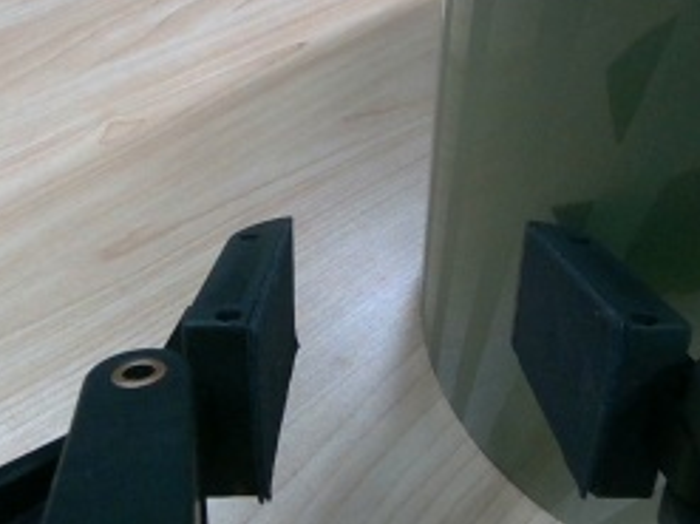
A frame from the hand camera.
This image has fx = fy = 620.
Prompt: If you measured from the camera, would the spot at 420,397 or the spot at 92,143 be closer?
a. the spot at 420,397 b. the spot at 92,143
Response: a

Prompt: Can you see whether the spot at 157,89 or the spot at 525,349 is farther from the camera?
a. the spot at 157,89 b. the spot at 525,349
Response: a

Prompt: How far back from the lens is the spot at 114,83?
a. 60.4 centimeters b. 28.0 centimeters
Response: b

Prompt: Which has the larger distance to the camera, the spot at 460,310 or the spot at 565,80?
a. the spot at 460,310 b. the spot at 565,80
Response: a

